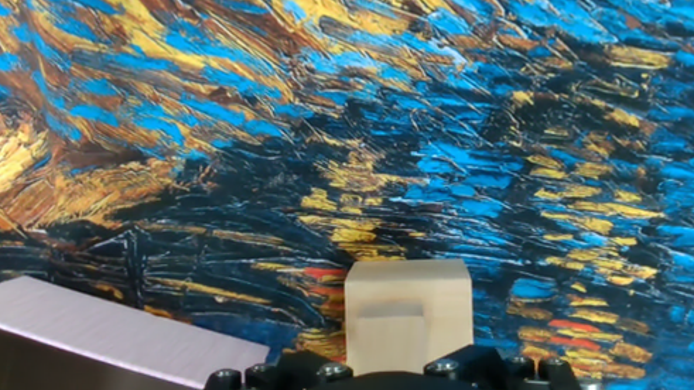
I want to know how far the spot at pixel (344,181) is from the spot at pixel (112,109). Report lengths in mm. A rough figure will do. About 134 mm
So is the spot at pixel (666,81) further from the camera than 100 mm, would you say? Yes
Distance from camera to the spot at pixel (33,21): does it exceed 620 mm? No
